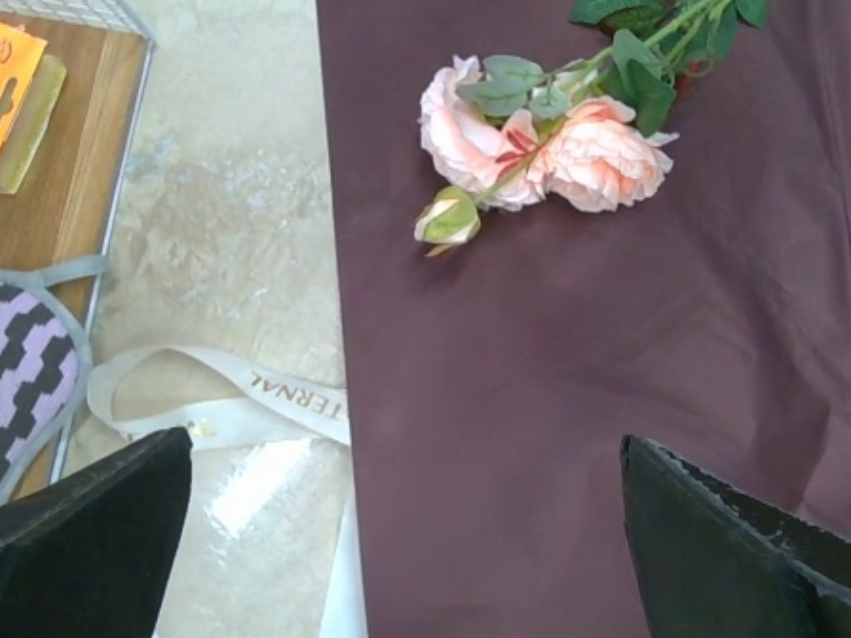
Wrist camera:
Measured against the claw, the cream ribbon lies left.
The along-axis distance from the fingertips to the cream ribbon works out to 138 millimetres.
